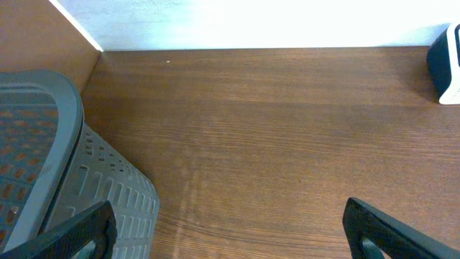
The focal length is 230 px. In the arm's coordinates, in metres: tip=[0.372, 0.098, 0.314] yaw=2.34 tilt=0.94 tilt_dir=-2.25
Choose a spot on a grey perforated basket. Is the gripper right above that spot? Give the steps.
Grey perforated basket: pixel (65, 171)
Spot straight below the gripper: (263, 240)
Error right in the image: about -0.131 m
Error up in the image: about 0.037 m
Image right, in the arm's axes = (cos(yaw), sin(yaw)) = (cos(2.34), sin(2.34)) = (-0.696, 0.718)
Image up, in the arm's axes = (-sin(yaw), cos(yaw)) = (-0.718, -0.696)
Move = error right * image right + error up * image up = -0.131 * (-0.696, 0.718) + 0.037 * (-0.718, -0.696) = (0.065, -0.120) m
Goal = tip + move = (0.372, 0.098) + (0.065, -0.120) = (0.437, -0.022) m
Distance to move = sqrt(0.065^2 + (-0.120)^2) = 0.136 m
Lined up (within 0.02 m)? 0.136 >= 0.02, so no
